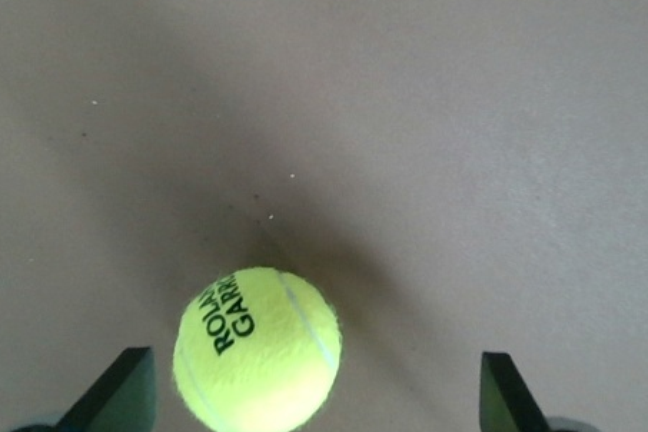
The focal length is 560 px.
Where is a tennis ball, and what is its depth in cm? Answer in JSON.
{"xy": [256, 354], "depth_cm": 19.9}
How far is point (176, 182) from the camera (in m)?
0.267
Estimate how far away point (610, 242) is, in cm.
25.2
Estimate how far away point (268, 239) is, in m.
0.263
